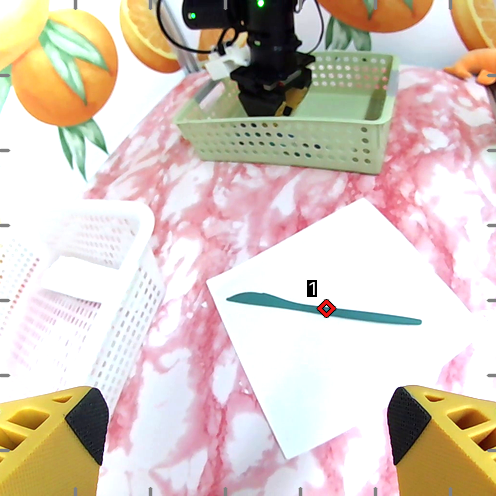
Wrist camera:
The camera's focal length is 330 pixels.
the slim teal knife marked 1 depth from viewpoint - 28.9 cm
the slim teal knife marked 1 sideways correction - right: 8.6 cm
